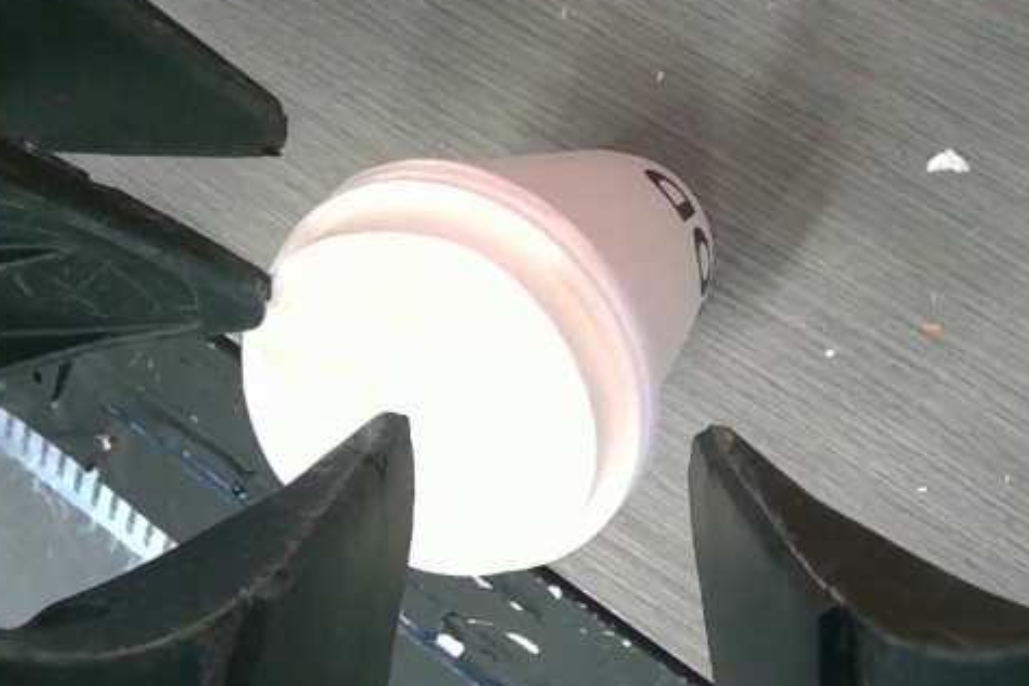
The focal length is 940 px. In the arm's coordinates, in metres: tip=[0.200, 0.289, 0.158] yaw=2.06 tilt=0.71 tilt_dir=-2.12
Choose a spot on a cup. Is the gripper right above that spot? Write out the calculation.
Cup: pixel (487, 283)
Where the gripper would land: (614, 383)
Offset right in the image ≈ -0.021 m
Offset up in the image ≈ 0.019 m
Image right, in the arm's axes = (cos(yaw), sin(yaw)) = (cos(2.06), sin(2.06)) = (-0.470, 0.883)
Image up, in the arm's axes = (-sin(yaw), cos(yaw)) = (-0.883, -0.470)
Move = offset right · image right + offset up · image up = -0.021 · (-0.470, 0.883) + 0.019 · (-0.883, -0.470) = (-0.007, -0.027) m
New position = tip + move = (0.200, 0.289) + (-0.007, -0.027) = (0.193, 0.262) m
Length of the move = √((-0.007)² + (-0.027)²) = 0.028 m
Lined up (within 0.02 m)? 0.028 ≥ 0.02, so no
